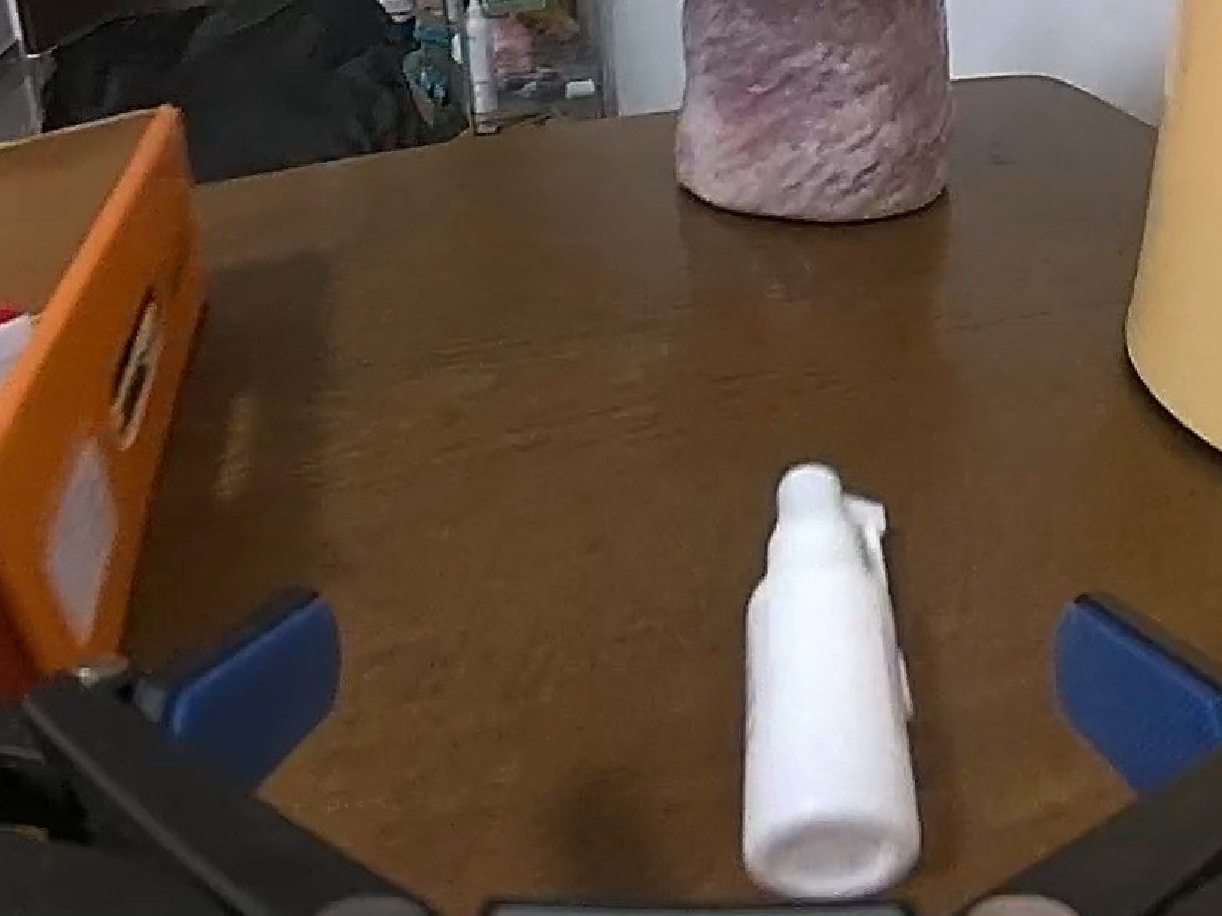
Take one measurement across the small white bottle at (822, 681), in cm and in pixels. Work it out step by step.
True span ~ 2.8 cm
Edge pixels: (745, 681), (906, 681)
Span in pixels = 906 - 745 = 161 px
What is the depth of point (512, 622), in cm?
23.4
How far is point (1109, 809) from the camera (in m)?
0.184
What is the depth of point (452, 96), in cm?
191.0
